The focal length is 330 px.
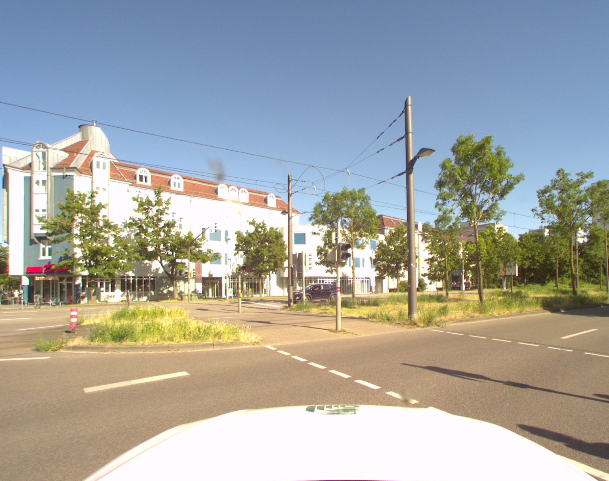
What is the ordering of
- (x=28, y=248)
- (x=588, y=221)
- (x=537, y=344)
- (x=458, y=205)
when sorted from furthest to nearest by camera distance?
(x=28, y=248), (x=588, y=221), (x=458, y=205), (x=537, y=344)

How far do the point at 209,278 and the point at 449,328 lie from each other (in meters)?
42.7

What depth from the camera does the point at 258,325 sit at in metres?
11.8

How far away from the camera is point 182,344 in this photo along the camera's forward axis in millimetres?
7660

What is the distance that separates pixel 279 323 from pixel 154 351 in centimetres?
539

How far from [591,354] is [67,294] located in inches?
1689

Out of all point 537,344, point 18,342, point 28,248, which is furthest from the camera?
point 28,248

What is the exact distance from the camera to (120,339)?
799 centimetres

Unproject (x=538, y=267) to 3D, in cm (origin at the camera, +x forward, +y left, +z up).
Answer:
(6093, -4607, -519)

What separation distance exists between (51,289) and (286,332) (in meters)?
42.2

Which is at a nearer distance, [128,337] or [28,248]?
[128,337]

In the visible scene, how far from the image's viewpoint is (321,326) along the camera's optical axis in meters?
11.1

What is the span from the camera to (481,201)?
16.3 meters

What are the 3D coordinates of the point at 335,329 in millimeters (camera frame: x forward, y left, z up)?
(10247, -1015, -2830)

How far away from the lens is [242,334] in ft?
27.2

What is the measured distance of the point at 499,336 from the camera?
342 inches

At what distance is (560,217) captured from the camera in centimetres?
1986

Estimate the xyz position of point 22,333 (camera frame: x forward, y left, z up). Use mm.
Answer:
(11361, 9361, -3118)

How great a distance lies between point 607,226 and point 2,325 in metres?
34.6

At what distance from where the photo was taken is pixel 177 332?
8307 millimetres

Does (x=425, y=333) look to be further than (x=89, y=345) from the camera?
Yes

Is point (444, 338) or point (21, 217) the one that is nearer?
point (444, 338)

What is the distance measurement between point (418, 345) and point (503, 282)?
64275mm
